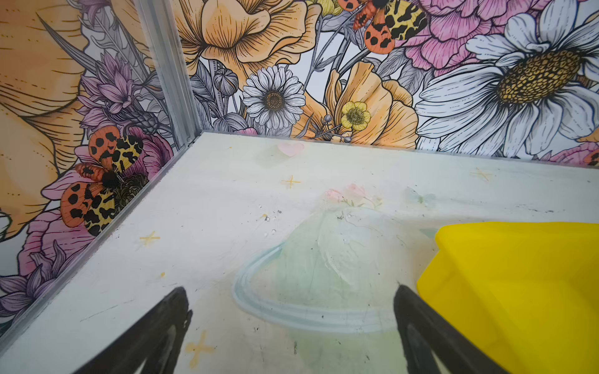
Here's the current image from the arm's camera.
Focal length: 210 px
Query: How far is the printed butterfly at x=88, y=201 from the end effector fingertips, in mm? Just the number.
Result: 337
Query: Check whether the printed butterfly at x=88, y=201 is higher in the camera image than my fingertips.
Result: yes
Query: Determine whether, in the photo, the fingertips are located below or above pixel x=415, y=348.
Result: above
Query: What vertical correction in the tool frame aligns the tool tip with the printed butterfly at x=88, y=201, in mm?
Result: 65 down
